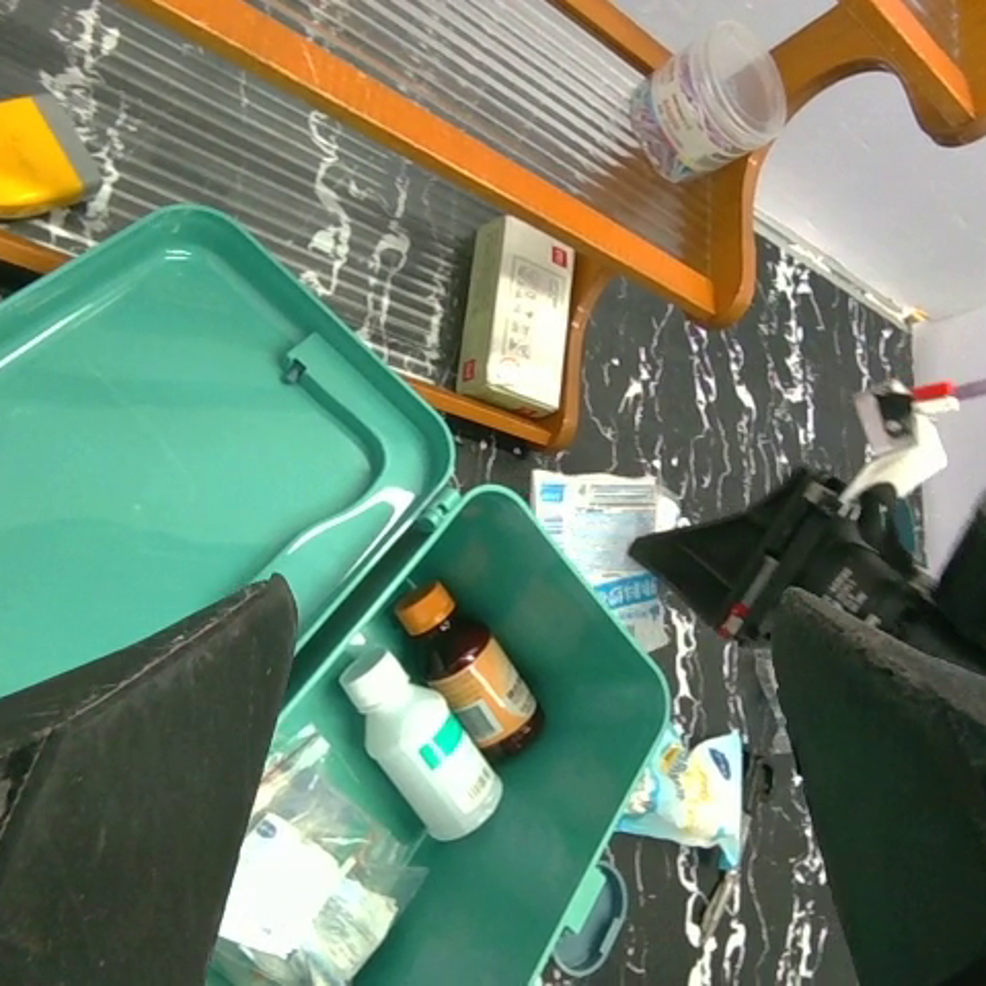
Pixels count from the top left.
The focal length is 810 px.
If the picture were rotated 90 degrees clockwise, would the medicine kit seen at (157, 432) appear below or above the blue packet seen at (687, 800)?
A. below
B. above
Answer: B. above
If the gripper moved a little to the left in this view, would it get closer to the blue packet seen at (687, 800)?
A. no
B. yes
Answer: A. no
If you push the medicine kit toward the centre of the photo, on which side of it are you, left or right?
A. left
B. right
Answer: A. left
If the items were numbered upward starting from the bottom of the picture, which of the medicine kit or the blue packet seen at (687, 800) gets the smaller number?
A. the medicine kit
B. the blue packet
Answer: B. the blue packet
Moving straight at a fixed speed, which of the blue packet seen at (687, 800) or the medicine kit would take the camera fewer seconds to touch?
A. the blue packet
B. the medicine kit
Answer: B. the medicine kit
